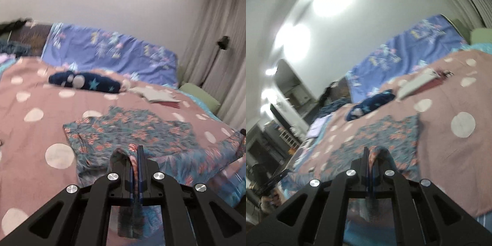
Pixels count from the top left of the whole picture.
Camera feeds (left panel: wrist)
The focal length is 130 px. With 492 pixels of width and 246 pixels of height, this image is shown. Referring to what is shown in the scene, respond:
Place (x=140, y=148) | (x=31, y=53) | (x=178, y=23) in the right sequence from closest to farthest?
(x=140, y=148) < (x=31, y=53) < (x=178, y=23)

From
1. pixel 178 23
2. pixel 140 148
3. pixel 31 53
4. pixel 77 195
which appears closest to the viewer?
pixel 77 195

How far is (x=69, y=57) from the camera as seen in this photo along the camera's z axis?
97.6cm

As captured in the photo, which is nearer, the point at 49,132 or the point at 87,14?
the point at 49,132

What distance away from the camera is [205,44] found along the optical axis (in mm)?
1216

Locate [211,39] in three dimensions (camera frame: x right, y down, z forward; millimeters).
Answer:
(1039, -1005, 1113)

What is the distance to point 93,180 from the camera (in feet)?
0.73

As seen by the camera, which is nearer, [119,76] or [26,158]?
[26,158]

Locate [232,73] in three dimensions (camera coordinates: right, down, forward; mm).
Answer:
(1082, -487, 945)

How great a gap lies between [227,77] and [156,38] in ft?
3.05

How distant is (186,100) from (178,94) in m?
0.08

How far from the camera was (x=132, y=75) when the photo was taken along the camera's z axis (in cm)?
120.9

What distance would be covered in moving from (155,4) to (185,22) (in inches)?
19.77

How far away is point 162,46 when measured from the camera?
1397mm

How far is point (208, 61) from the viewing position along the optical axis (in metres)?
1.22

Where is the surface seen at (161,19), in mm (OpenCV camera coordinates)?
(419, -1223, 1194)

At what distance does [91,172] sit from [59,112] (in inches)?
8.65

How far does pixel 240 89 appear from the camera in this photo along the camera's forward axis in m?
0.91

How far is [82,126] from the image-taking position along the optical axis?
331mm

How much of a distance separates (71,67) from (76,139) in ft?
2.92

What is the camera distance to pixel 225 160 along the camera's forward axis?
0.541 feet

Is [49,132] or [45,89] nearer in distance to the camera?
[49,132]

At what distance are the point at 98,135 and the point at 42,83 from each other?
0.43 m
